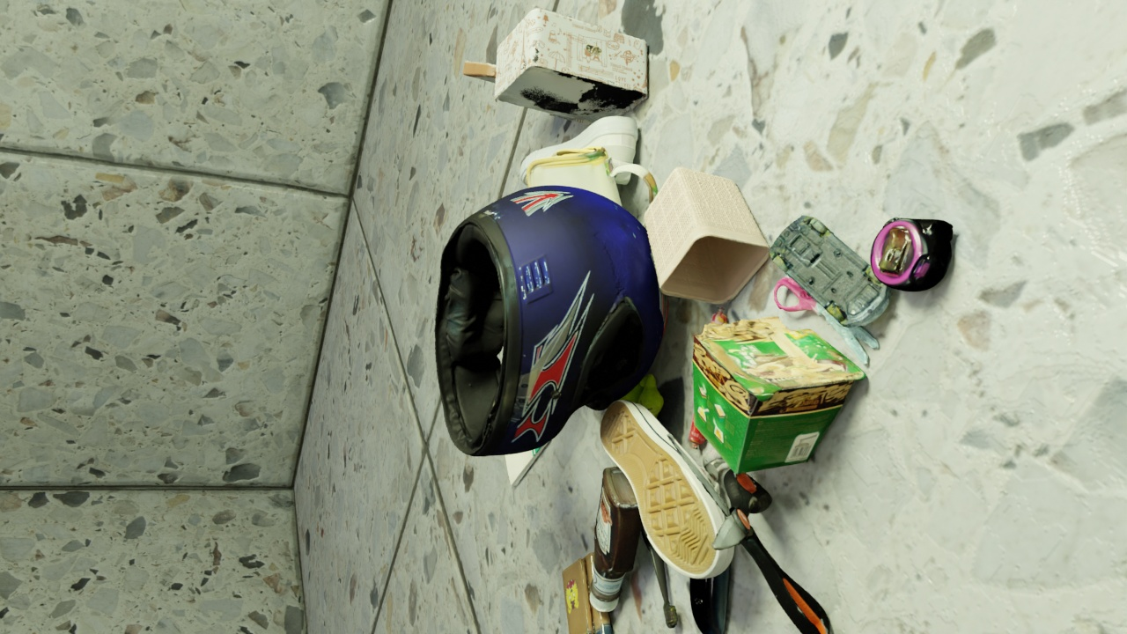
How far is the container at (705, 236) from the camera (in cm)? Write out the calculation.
Opposite edges: (705, 173), (705, 302)
Physical size ≈ 13.5 cm
Size in the image = 302 - 173 = 129 px
Focal length ≈ 810 px
Distance = focal length × physical size / size in the image = 810 × 13.5 / 129 = 84.8 cm
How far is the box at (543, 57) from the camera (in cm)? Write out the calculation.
Opposite edges: (467, 61), (636, 105)
Physical size ≈ 24.2 cm
Size in the image = √((636 - 467)² + (105 - 61)²) = 175 px
Distance = focal length × physical size / size in the image = 810 × 24.2 / 175 = 112.0 cm
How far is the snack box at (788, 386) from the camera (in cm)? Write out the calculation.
Opposite edges: (691, 375), (865, 375)
Physical size ≈ 15.5 cm
Size in the image = 865 - 691 = 174 px
Distance = focal length × physical size / size in the image = 810 × 15.5 / 174 = 72.2 cm
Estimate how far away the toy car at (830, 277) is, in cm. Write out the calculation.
Opposite edges: (783, 229), (882, 314)
Physical size ≈ 11.2 cm
Size in the image = √((882 - 783)² + (314 - 229)²) = 130 px
Distance = focal length × physical size / size in the image = 810 × 11.2 / 130 = 69.8 cm
